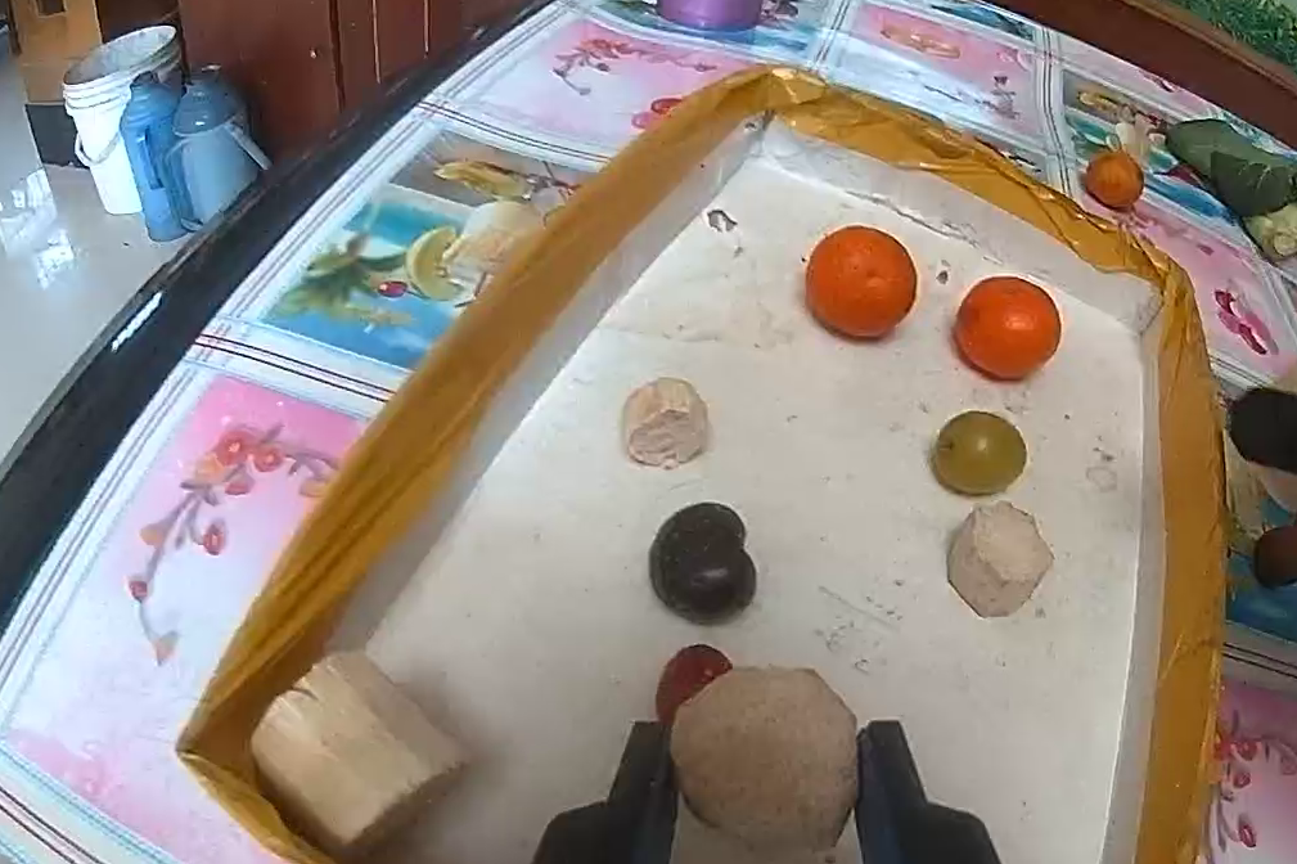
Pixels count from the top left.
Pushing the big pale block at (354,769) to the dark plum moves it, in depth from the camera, farther
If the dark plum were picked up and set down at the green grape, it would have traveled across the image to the right.
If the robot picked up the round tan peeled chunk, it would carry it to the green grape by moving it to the right in the frame.
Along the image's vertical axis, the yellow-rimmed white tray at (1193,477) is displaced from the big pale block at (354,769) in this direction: up.
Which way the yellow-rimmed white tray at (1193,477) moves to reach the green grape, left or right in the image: left.
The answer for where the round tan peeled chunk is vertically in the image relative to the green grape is down.
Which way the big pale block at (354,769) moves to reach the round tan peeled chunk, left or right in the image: right.
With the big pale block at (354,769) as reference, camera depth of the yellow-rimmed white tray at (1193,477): farther.
